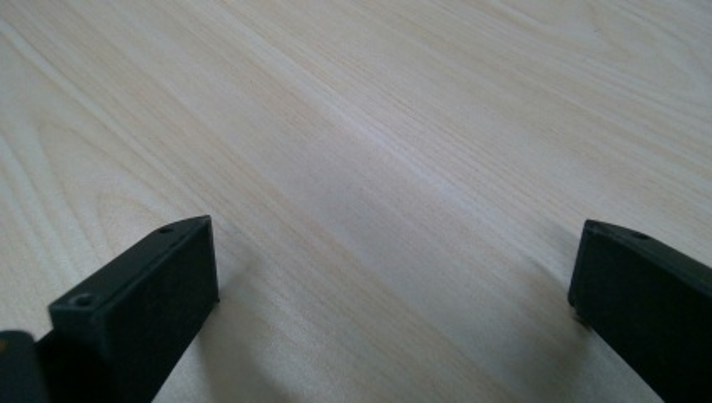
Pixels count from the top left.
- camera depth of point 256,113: 0.123 m.
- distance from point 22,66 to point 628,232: 0.196 m.
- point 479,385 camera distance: 0.086 m.
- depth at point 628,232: 0.075 m.
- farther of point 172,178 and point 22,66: Point 22,66.
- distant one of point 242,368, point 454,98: Point 454,98.
